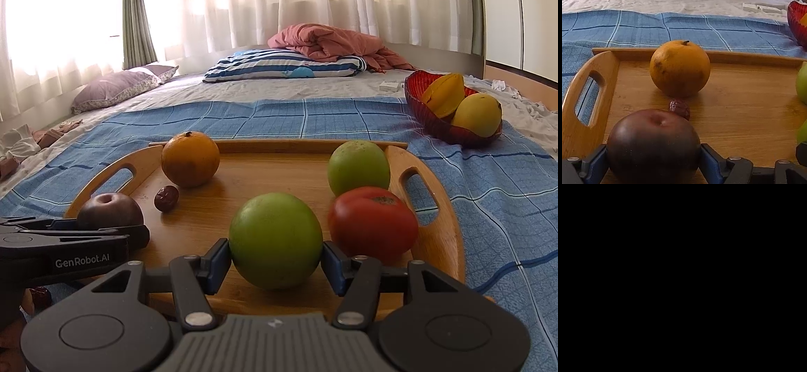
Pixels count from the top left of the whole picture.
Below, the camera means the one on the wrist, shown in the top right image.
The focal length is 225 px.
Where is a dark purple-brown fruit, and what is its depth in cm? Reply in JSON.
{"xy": [653, 146], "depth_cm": 12.2}
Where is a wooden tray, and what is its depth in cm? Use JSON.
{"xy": [572, 124], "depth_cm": 16.9}
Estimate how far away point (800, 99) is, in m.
0.243
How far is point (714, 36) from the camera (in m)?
0.442
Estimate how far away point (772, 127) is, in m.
0.207
